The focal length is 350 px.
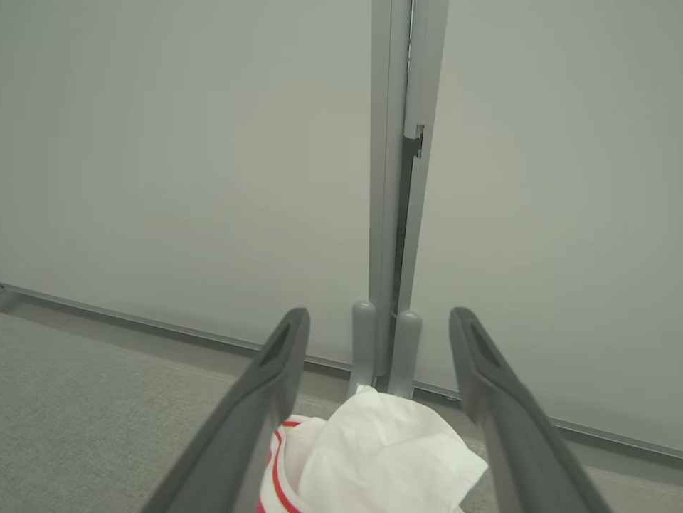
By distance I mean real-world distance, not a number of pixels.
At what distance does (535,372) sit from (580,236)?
0.23m

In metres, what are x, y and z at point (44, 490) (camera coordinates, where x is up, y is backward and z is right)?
(-0.139, -0.205, -0.178)

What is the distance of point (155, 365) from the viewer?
0.31 m

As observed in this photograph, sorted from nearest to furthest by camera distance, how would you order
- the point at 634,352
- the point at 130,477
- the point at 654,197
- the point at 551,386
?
the point at 130,477 < the point at 654,197 < the point at 634,352 < the point at 551,386

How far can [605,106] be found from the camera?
1.034ft

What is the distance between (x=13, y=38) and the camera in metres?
0.51

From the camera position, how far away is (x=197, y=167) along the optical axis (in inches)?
20.47

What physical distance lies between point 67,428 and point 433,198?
39.8 centimetres

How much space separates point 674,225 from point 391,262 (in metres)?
0.32

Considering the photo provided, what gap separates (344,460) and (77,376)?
0.24 m

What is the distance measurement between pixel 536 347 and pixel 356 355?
0.921 feet

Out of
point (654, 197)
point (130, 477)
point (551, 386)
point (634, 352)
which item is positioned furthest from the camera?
point (551, 386)

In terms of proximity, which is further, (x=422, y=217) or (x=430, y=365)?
(x=430, y=365)

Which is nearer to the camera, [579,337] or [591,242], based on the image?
[591,242]

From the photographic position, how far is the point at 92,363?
0.31 metres

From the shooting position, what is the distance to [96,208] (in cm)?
63.4

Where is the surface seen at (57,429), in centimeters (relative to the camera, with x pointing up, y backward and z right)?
(-12.0, -24.4, -19.6)

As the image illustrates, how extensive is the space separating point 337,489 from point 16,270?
3.281ft

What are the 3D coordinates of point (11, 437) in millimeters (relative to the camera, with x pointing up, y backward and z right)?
(-123, -238, -224)

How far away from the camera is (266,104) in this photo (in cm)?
43.8

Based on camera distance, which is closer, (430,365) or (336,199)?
(336,199)

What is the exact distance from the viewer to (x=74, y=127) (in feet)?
1.82

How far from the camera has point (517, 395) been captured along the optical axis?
6.9cm
